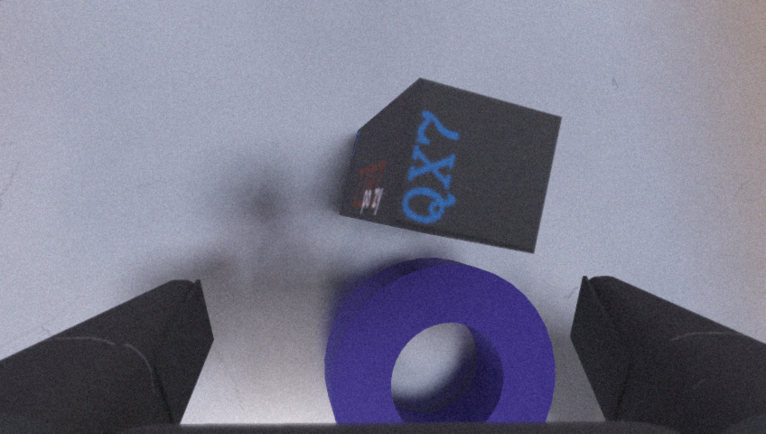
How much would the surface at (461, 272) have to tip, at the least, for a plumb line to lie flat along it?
90°

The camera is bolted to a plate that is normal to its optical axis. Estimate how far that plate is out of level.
12°

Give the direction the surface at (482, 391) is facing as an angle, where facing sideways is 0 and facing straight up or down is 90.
0°

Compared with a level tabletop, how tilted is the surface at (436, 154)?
0°

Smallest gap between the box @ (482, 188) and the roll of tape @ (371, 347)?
0.007 m

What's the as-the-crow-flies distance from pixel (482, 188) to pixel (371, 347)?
0.065 m

